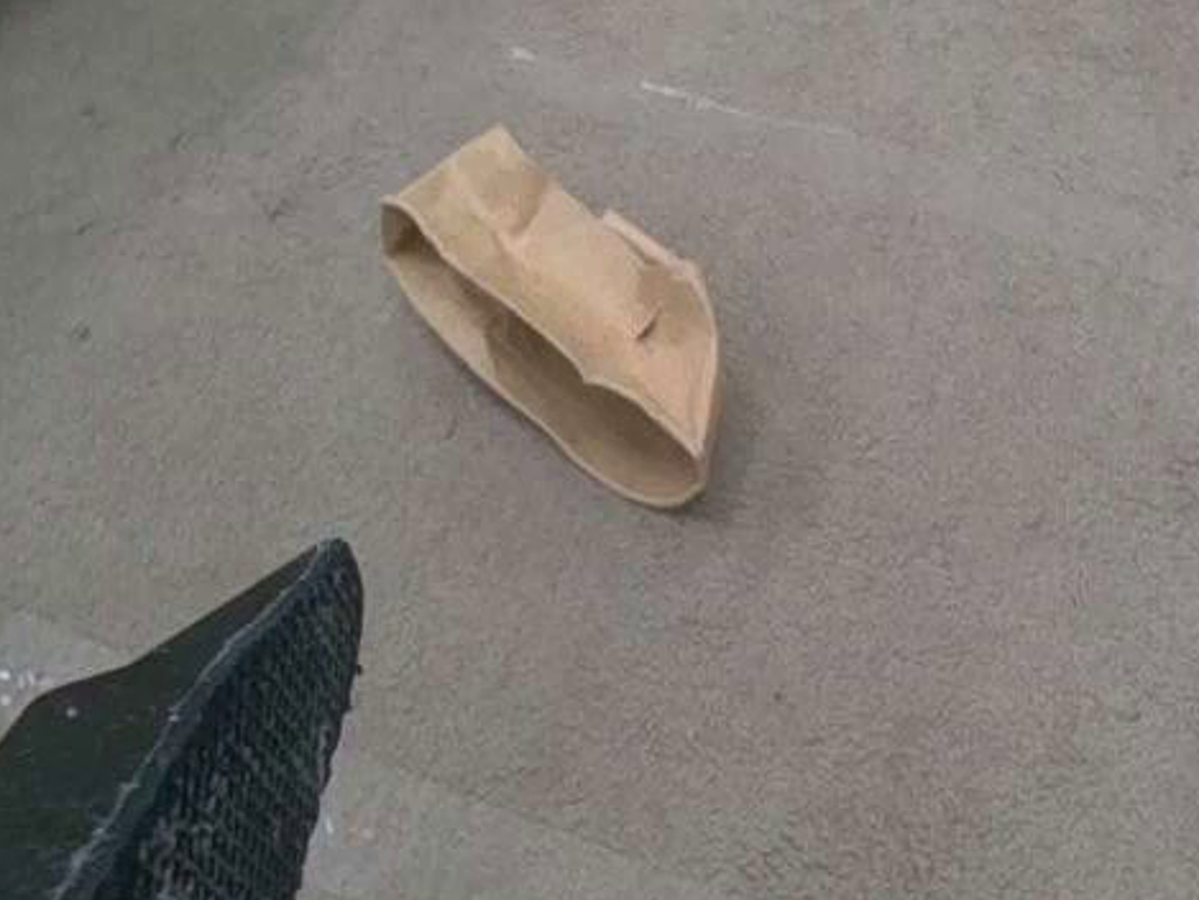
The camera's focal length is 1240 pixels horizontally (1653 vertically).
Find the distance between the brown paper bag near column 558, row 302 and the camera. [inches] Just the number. 22.2
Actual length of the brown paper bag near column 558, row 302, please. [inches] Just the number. 7.2
